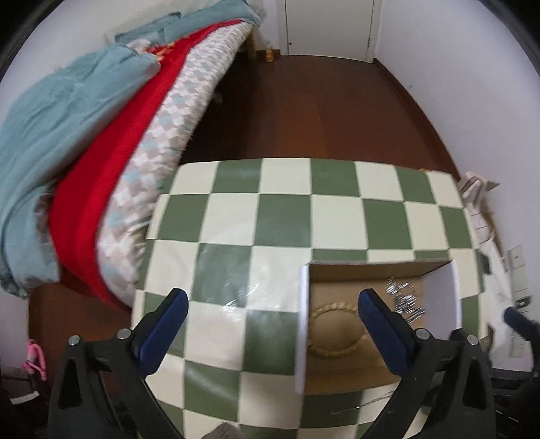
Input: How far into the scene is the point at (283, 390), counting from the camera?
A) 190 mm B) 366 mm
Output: A
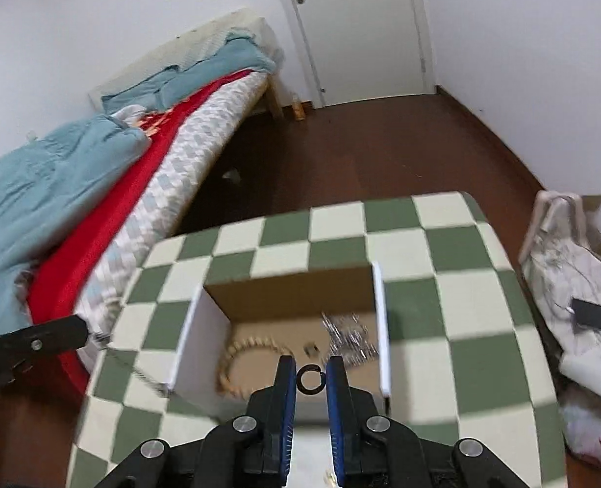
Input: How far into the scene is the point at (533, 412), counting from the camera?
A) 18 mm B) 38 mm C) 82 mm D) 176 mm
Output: D
